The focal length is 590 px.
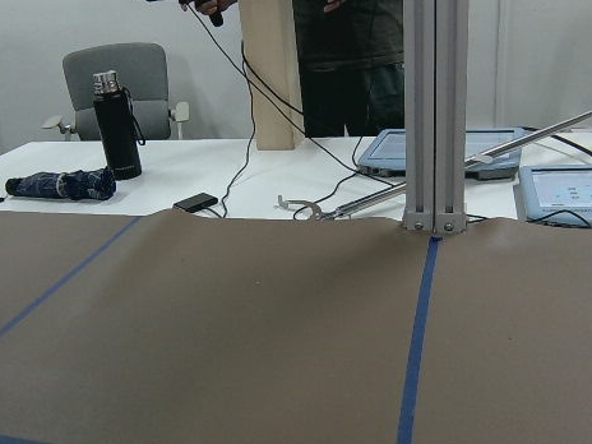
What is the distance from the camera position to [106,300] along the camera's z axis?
0.612 m

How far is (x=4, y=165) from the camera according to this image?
56.85 inches

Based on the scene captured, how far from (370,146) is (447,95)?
2.207 ft

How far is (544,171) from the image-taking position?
1.041 m

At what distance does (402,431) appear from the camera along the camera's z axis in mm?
409

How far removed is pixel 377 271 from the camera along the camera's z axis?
61.2cm

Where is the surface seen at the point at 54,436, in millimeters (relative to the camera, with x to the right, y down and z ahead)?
(-181, 161, 435)

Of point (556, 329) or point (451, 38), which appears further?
point (451, 38)

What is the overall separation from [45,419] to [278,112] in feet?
3.228

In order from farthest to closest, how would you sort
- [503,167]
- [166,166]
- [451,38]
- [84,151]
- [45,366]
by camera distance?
[84,151], [166,166], [503,167], [451,38], [45,366]

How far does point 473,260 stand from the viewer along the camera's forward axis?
2.007 feet

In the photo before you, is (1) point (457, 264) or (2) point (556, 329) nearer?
(2) point (556, 329)

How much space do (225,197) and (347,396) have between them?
0.732m

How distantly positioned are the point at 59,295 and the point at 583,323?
0.514 metres

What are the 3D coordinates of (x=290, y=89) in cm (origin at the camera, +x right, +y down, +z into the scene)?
(-1.3, -29.6, 132.0)

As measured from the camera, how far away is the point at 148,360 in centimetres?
51.1

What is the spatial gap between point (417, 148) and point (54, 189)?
0.831 m

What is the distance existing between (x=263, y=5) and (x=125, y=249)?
2.417 ft

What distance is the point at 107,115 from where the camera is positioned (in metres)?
1.233

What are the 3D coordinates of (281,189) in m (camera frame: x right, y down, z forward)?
(-0.029, -0.063, 1.140)

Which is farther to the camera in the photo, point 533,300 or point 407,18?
point 407,18

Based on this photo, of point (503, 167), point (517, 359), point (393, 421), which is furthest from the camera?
point (503, 167)

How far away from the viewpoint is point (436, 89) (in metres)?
0.608
